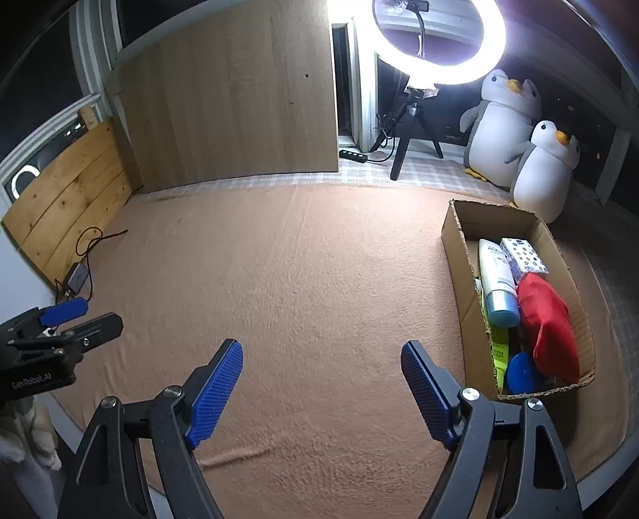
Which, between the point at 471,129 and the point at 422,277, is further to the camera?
the point at 471,129

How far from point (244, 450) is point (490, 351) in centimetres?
24.4

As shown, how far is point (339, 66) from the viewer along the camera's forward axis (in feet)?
1.29

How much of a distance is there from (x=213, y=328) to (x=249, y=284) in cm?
7.6

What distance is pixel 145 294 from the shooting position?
12.78 inches

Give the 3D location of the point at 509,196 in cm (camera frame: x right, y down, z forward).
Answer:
(40.7, -17.5, 39.6)

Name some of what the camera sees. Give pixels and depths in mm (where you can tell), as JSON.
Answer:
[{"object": "open cardboard box", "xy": [459, 254], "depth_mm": 255}, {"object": "tripod", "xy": [413, 109], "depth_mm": 371}, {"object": "red pouch", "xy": [551, 322]}, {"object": "blue round lid", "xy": [521, 373], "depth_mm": 179}, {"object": "tan blanket", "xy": [299, 258], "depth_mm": 334}, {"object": "patterned tissue pack", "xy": [523, 254], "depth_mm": 251}]

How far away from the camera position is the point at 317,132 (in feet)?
1.38

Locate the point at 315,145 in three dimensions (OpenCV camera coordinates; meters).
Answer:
(-0.011, -0.261, 0.441)

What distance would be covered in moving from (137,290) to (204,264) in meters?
0.14

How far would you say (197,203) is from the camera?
46.0cm

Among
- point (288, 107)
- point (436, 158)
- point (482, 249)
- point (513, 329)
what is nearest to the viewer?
point (513, 329)

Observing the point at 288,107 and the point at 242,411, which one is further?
the point at 288,107

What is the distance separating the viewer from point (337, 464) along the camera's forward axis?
17.8 cm

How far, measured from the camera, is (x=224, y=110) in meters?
0.40

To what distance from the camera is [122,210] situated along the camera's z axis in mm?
525

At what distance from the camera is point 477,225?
30.6cm

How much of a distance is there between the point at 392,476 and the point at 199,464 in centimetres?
19.2
